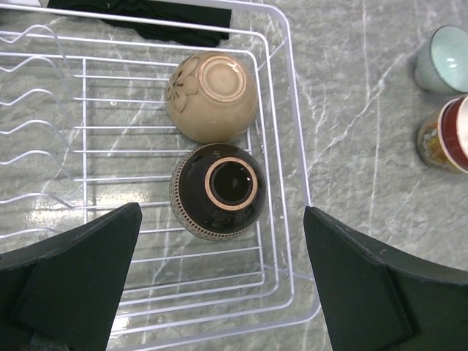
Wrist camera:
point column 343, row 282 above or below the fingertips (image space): below
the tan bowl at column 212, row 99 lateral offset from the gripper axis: left by 1.7 centimetres
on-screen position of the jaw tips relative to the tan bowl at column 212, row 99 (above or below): below
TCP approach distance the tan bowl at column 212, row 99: 16.7 centimetres
